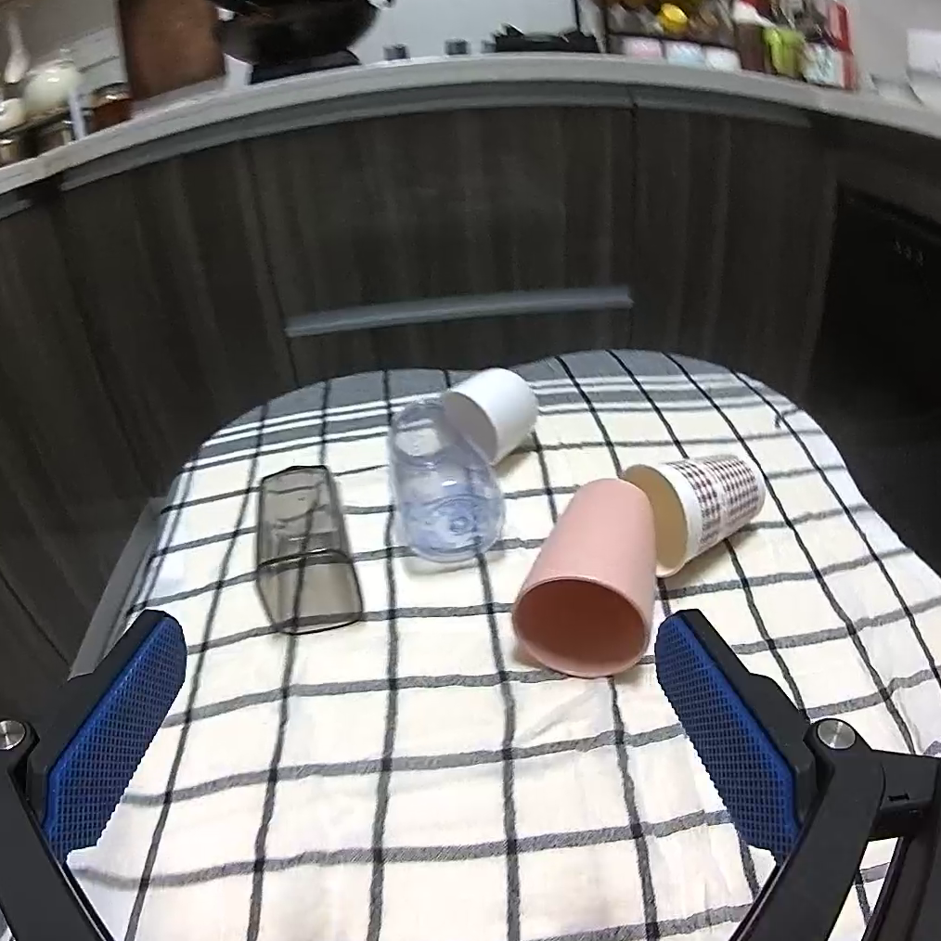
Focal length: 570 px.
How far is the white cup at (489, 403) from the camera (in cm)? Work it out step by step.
Actual span ≈ 6.5 cm
Edges: (466, 380), (524, 439)
Apparent span = √((524 − 466)² + (439 − 380)²) = 83 px
Distance = focal length × actual span ÷ apparent span = 570 × 6.5 ÷ 83 = 44.6 cm
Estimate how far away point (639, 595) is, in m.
0.257
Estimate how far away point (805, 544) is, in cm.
33.9
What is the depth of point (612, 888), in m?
0.187
